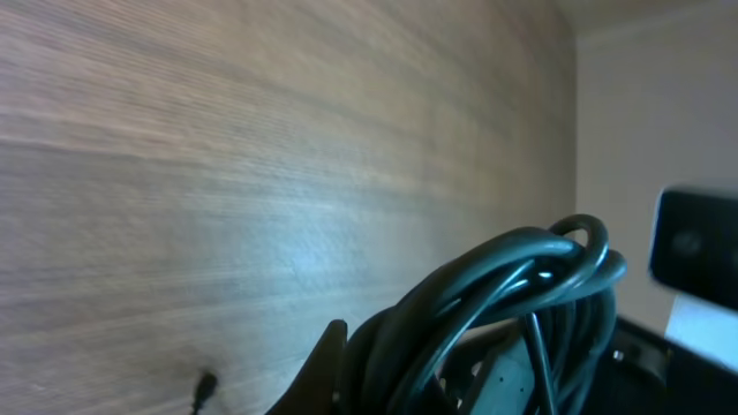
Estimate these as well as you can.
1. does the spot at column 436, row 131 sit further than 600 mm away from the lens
No.
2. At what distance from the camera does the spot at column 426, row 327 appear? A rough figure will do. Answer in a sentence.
Looking through the camera, the spot at column 426, row 327 is about 76 mm away.
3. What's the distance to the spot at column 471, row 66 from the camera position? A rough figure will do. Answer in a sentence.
Relative to the camera, the spot at column 471, row 66 sits at a depth of 443 mm.
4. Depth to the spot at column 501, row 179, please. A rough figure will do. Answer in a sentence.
The spot at column 501, row 179 is at a depth of 506 mm.
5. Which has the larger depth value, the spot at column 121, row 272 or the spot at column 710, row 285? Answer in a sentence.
For the spot at column 121, row 272 versus the spot at column 710, row 285, the deeper object is the spot at column 121, row 272.
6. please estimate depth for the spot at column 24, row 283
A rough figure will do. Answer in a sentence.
The spot at column 24, row 283 has a depth from the camera of 152 mm.
